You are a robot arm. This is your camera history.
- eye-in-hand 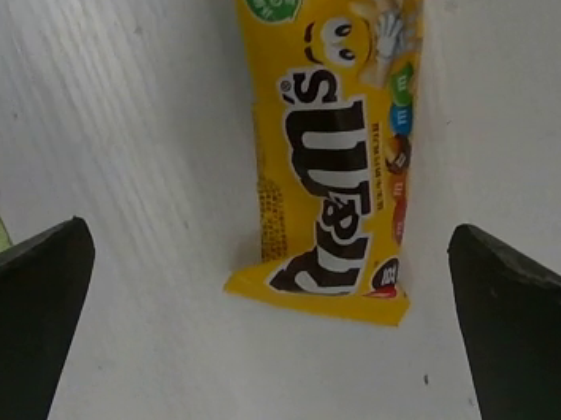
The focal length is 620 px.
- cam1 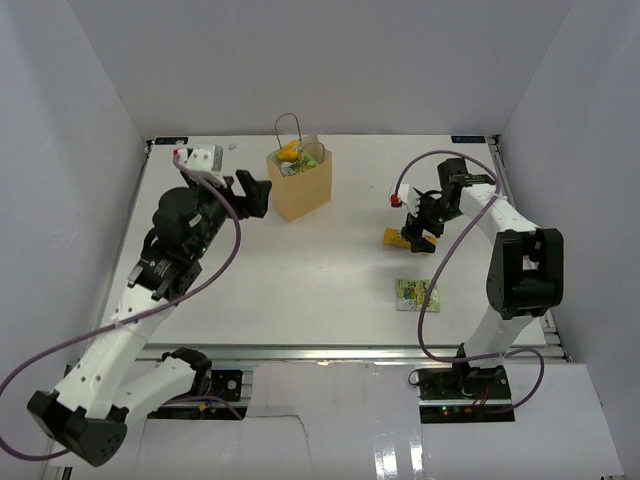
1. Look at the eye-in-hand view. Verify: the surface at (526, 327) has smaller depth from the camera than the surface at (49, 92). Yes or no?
yes
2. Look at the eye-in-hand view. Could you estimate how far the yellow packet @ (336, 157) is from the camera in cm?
Looks like 17.7 cm.
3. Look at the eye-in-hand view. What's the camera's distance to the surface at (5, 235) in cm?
Looks like 21.5 cm.
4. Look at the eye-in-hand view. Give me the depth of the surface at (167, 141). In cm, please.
I'd estimate 20.4 cm.
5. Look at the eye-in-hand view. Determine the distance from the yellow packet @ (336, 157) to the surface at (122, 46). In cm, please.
Best guess: 7.6 cm.
